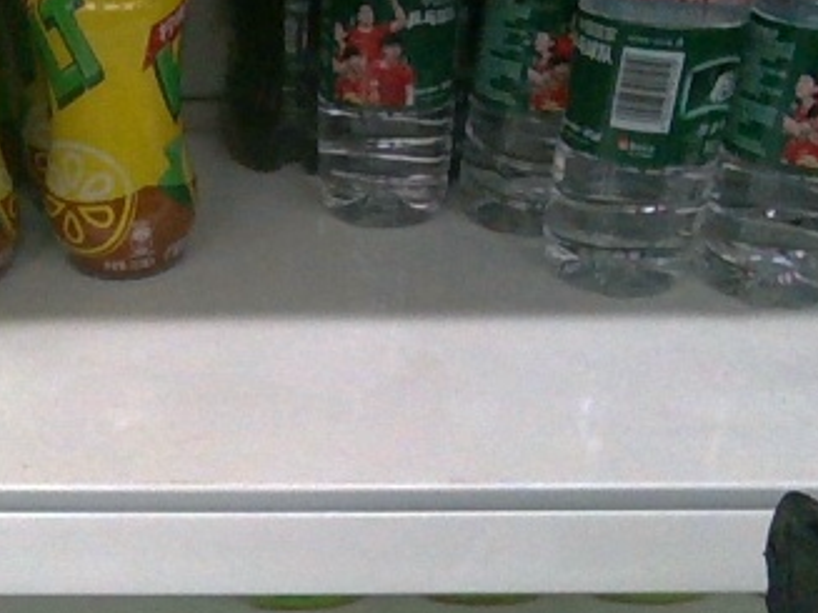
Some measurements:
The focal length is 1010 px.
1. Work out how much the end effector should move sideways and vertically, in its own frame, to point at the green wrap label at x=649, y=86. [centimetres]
You'd move 14.1 centimetres right and 4.2 centimetres down.
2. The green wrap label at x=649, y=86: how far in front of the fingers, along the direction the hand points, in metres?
The green wrap label at x=649, y=86: 0.303 metres.
